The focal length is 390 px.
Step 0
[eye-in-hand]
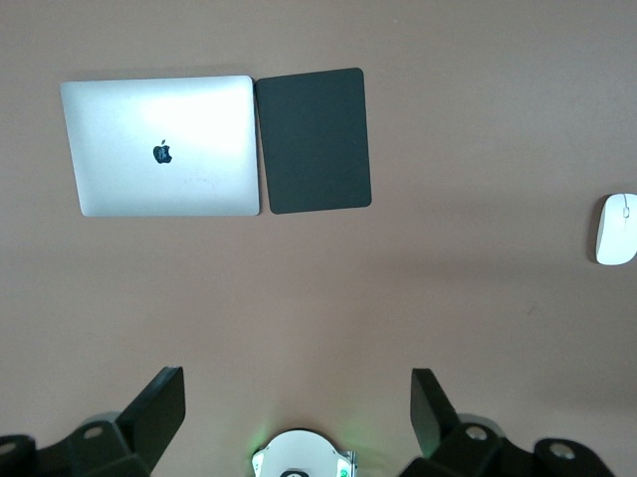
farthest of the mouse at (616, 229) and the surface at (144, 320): The surface at (144, 320).
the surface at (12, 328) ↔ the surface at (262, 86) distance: 63.7 cm.
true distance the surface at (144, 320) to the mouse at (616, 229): 78.9 cm.
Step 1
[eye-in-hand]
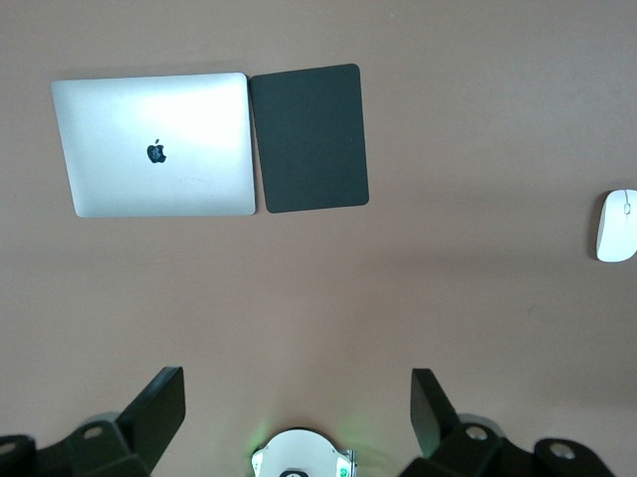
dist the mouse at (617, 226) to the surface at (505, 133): 21.9 cm.
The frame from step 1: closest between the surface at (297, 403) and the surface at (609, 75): The surface at (609, 75).
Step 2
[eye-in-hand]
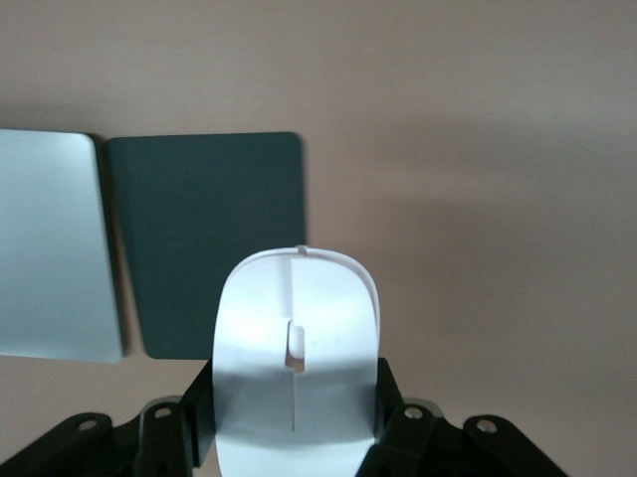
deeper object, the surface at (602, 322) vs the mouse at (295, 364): The surface at (602, 322).
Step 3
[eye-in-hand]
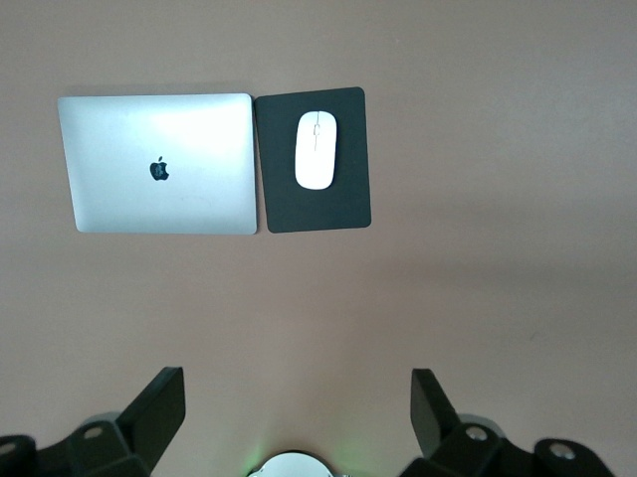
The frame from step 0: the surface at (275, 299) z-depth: 66.5 cm.
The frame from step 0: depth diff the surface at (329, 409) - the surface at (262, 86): 13.2 cm.
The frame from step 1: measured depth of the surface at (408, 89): 56.2 cm.
